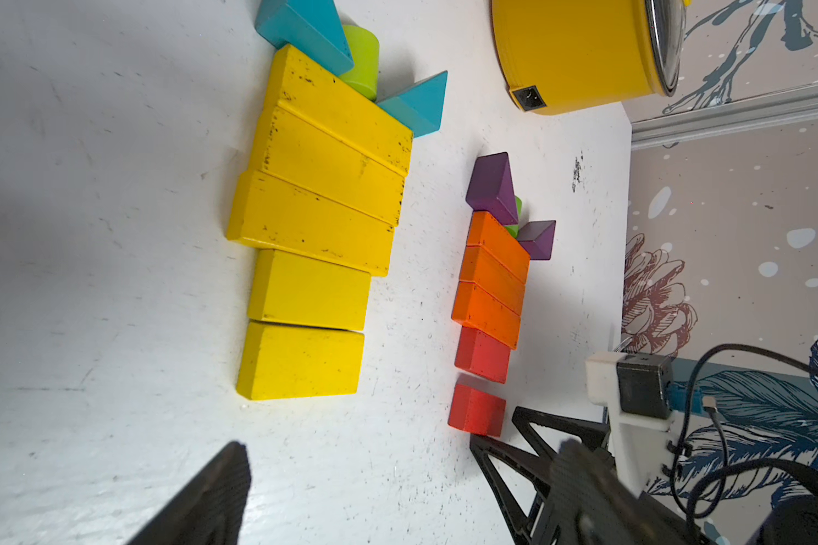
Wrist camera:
(1) To line the purple block seen at column 488, row 195 up horizontally with the green cylinder seen at column 364, row 42 in the image, which way should it not slide, left or right?
Solution: right
(2) If the box drawn around the purple block seen at column 488, row 195 is expanded until it covers the green cylinder seen at column 364, row 42 too, which vertical edge of the box stays where it was, the right or left one?
Solution: right
(3) If the photo is cropped starting at the upper edge, would the green cylinder seen at column 364, row 42 be removed before the purple block seen at column 488, row 195?
Solution: yes
